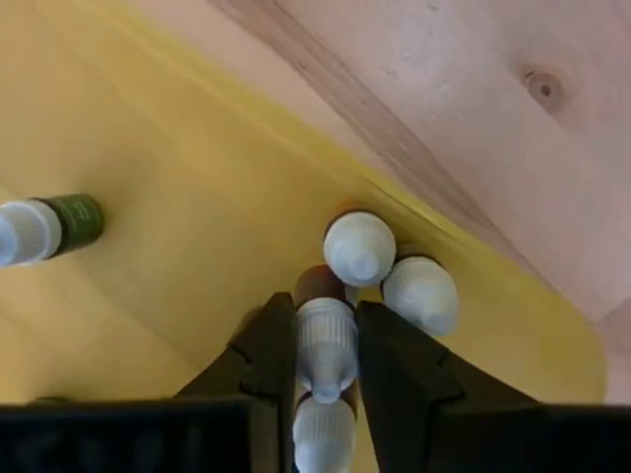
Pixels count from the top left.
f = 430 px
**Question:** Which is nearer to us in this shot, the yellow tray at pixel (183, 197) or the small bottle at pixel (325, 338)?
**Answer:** The small bottle.

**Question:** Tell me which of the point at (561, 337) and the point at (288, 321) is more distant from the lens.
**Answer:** The point at (561, 337).

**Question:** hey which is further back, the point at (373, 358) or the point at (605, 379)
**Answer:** The point at (605, 379).

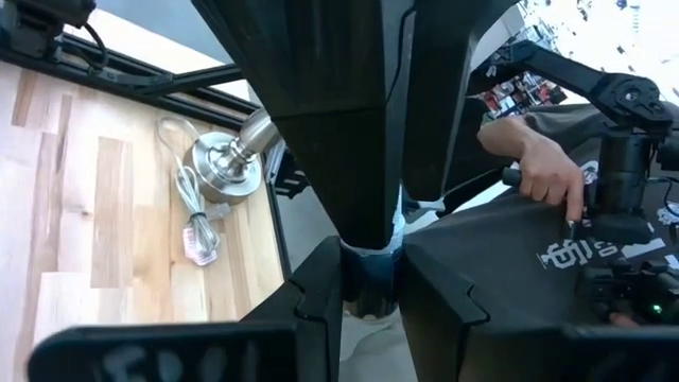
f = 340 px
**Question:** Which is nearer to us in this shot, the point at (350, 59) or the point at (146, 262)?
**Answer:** The point at (350, 59).

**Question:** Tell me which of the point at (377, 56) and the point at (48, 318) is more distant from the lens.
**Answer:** The point at (48, 318).

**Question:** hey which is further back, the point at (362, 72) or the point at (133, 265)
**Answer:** The point at (133, 265).

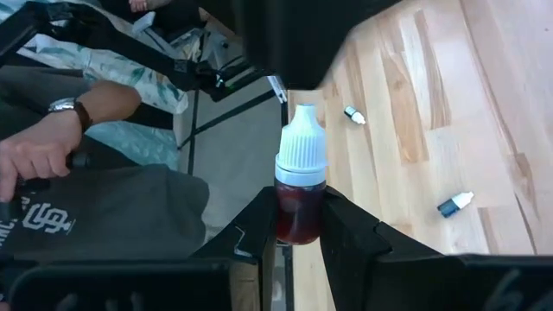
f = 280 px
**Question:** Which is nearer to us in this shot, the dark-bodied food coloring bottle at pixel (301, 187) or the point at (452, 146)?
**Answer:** The dark-bodied food coloring bottle at pixel (301, 187).

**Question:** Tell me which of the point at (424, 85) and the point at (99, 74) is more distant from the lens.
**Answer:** The point at (99, 74).

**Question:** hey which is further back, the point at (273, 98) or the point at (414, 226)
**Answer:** The point at (273, 98).

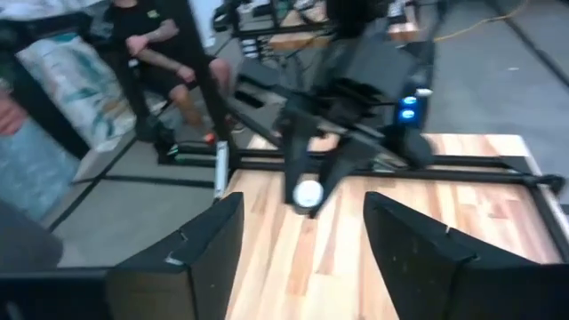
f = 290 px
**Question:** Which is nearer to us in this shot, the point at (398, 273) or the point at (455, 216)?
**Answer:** The point at (398, 273).

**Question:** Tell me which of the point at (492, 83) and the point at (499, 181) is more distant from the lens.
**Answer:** The point at (492, 83).

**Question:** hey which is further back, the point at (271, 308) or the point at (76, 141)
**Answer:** The point at (76, 141).

